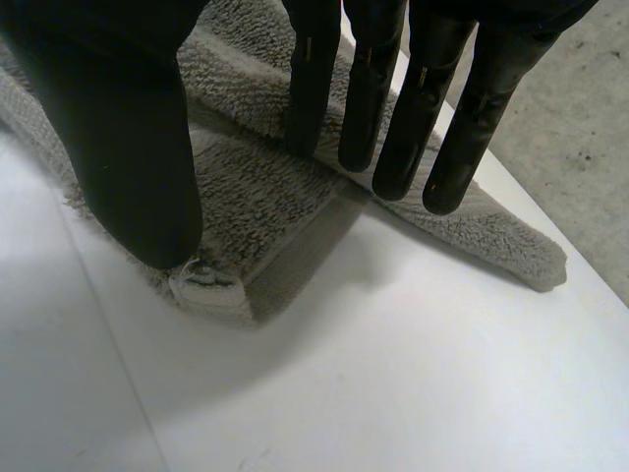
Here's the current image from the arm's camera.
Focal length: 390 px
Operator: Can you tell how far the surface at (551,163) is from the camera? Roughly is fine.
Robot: It's about 49 cm away.
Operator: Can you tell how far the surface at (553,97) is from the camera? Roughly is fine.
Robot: It's about 48 cm away.
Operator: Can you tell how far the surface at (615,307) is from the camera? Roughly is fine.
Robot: It's about 44 cm away.
